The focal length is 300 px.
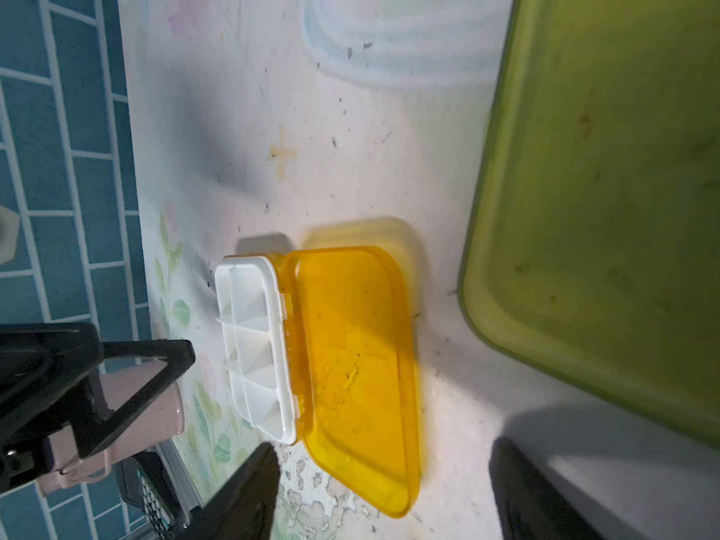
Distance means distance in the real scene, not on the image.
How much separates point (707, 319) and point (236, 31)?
0.21 m

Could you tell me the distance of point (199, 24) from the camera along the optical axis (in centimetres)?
19.5

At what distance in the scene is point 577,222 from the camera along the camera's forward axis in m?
0.07

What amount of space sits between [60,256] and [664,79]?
0.52m

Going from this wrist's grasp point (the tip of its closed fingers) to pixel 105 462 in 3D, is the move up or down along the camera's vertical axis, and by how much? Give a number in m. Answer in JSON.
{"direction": "down", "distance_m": 0.123}

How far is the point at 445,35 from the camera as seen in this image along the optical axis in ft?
0.29

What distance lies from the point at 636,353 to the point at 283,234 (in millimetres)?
144

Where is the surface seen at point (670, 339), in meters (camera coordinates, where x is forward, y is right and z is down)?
(0.062, 0.067, 0.014)

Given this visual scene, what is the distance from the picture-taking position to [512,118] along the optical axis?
0.256 ft

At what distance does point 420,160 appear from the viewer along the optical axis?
0.10 metres

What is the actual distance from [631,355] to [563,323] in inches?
0.57

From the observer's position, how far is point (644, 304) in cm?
6.4

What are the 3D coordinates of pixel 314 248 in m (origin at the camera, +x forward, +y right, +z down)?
(0.144, -0.021, -0.009)

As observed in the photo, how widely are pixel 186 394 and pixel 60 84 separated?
1.085 feet

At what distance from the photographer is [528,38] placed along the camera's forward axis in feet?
0.24

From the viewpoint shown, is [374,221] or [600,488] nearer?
[600,488]

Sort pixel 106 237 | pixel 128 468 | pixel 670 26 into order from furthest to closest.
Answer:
pixel 128 468 → pixel 106 237 → pixel 670 26

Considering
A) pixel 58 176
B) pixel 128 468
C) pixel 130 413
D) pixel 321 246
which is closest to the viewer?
pixel 321 246

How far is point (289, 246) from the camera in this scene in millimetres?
159

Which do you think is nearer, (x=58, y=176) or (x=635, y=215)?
(x=635, y=215)

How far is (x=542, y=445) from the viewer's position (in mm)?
84

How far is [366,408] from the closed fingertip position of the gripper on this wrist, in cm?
3.7

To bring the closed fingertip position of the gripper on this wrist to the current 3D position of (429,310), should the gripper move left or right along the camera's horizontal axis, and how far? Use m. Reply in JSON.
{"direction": "right", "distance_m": 0.019}

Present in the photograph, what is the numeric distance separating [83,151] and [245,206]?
314 millimetres

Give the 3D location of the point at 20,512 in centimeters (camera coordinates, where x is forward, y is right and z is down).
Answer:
(43.3, -46.6, 31.0)

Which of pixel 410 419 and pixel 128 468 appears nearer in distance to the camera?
pixel 410 419

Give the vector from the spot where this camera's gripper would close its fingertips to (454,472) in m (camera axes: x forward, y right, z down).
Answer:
(0.012, 0.029, 0.015)
